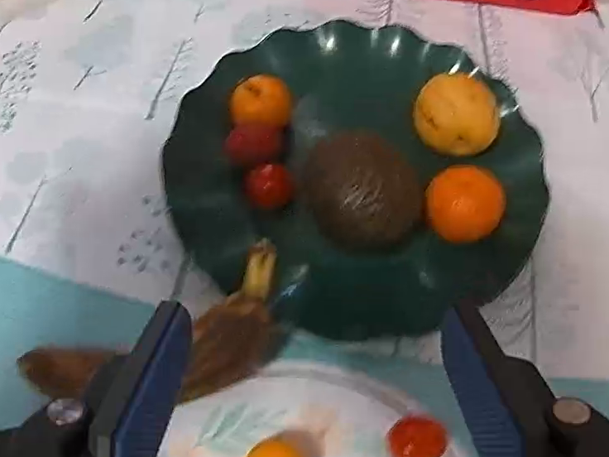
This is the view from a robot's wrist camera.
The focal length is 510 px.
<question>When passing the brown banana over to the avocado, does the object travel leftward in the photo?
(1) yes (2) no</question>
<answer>(2)</answer>
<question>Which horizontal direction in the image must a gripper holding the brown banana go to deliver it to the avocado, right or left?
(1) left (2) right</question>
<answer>(2)</answer>
